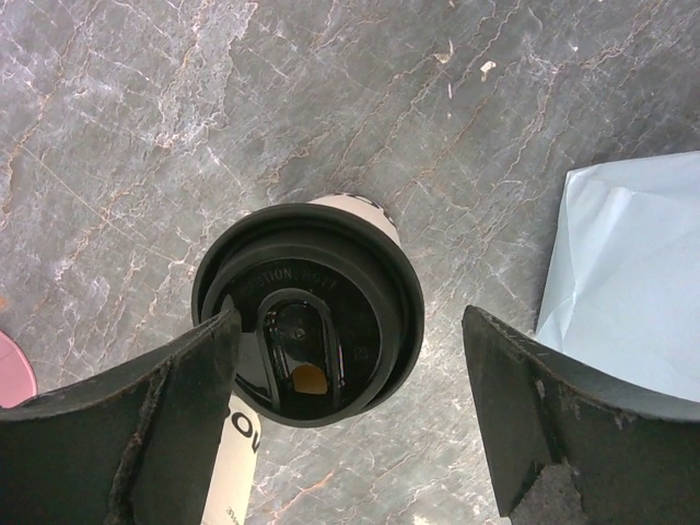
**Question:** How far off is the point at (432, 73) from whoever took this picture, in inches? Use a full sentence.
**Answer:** Relative to the camera, the point at (432, 73) sits at a depth of 9.3 inches.

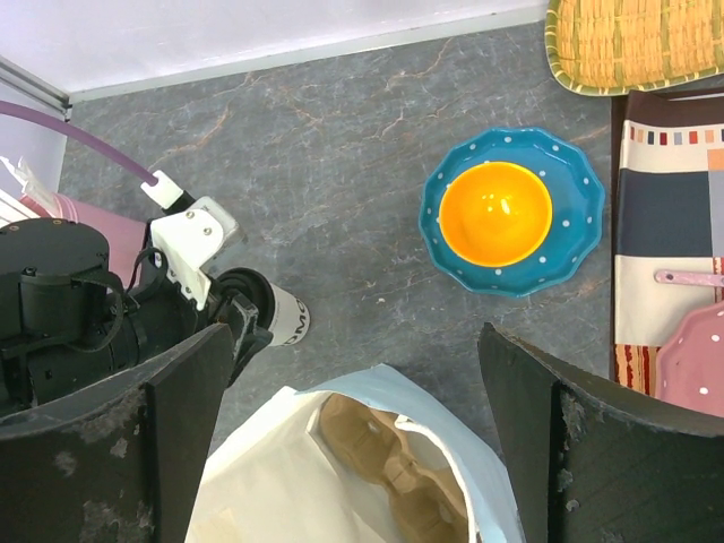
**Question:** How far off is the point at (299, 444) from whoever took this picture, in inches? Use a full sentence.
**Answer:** Relative to the camera, the point at (299, 444) sits at a depth of 18.3 inches.

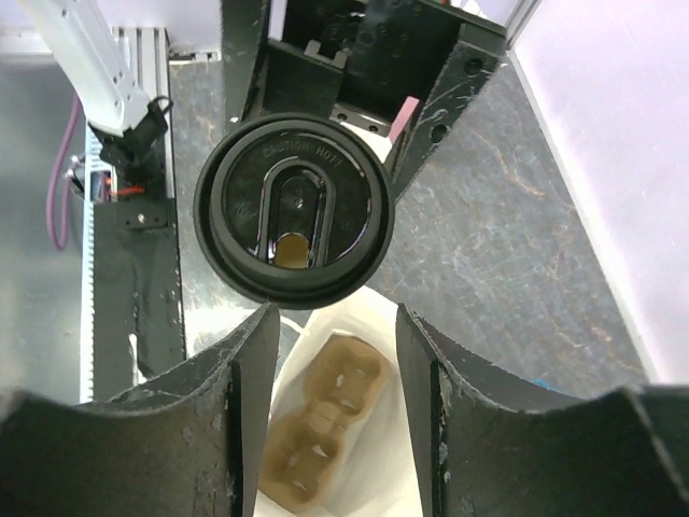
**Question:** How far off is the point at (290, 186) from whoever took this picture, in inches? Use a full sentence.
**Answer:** Relative to the camera, the point at (290, 186) sits at a depth of 7.1 inches.

